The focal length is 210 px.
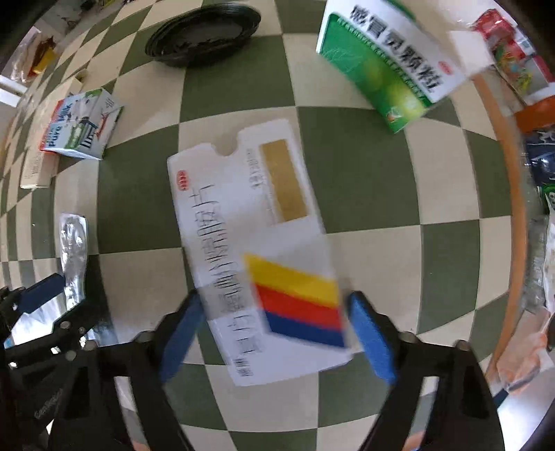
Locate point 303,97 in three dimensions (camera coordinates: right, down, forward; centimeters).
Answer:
(1.6, -8.4, 11.0)

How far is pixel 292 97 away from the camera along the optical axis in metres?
0.11

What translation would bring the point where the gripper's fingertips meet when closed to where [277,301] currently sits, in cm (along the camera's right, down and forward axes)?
(-0.1, -0.1, -1.8)

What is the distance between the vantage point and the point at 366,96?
0.363 ft

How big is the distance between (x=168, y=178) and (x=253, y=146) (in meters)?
0.05

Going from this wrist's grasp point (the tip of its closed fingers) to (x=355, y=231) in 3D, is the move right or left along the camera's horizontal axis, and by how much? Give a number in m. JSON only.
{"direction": "right", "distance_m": 0.042}

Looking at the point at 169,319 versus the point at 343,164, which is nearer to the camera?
the point at 169,319

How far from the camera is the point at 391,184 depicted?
0.366 ft

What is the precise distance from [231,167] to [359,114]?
8.6 cm

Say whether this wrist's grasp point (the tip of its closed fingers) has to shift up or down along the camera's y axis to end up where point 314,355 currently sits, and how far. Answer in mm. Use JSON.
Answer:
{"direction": "down", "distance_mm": 35}

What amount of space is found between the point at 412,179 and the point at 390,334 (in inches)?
3.73

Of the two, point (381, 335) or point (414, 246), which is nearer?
point (381, 335)

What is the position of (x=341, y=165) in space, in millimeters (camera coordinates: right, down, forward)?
(36, -39, 111)

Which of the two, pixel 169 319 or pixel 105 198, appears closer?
pixel 169 319

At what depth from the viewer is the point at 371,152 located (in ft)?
0.36

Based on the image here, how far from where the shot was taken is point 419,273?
0.371 ft

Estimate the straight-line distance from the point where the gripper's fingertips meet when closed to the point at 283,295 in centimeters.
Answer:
1.9

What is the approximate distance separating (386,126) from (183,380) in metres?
0.22

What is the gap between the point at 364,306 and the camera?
9.6 centimetres

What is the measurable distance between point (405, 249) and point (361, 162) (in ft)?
0.19

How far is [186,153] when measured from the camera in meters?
0.11

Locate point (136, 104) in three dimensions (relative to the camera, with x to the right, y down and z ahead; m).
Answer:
(-0.103, -0.096, 0.109)

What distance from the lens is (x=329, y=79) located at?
11.0 centimetres

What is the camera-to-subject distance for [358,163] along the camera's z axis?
11.1cm

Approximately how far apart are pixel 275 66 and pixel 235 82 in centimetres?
3.0
